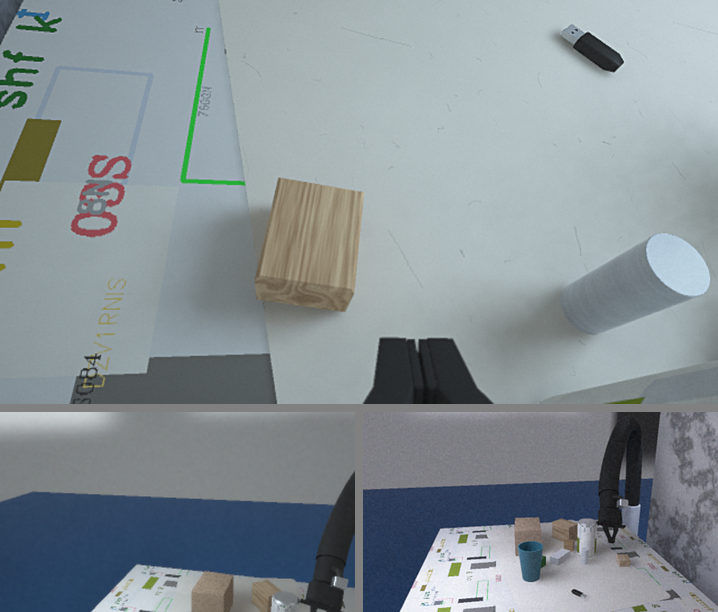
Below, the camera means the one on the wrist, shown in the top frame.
### For this image, determine the depth of the block.
15.8 cm.

### Along the gripper's pointing direction, how far is the fingertip plane from the USB stick?
20.7 cm.

### gap between jaw tips and the cylinder at (636,284)?
9.3 cm.

### what's the side-to-side gap from the fingers to the USB stick
Right: 13.6 cm.

